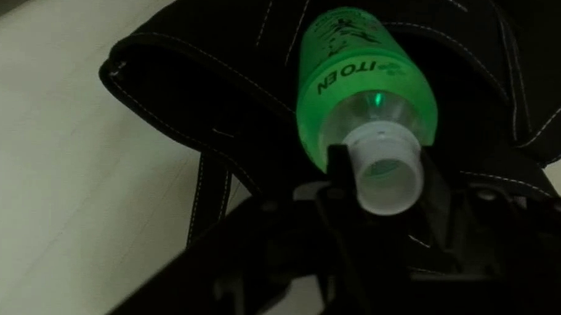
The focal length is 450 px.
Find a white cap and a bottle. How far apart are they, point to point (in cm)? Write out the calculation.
White cap: pixel (383, 144), depth ≈ 16.6 cm
Bottle: pixel (367, 104), depth ≈ 18.8 cm
Offset across the image ≈ 1.6 cm
Depth offset = 18.8 − 16.6 = 2.2 cm
Straight-line distance = √(offset across the image² + depth offset²) = √(1.6² + 2.2²) = 2.7 cm
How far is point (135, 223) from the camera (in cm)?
57.1
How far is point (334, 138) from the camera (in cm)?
19.1
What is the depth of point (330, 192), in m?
0.128
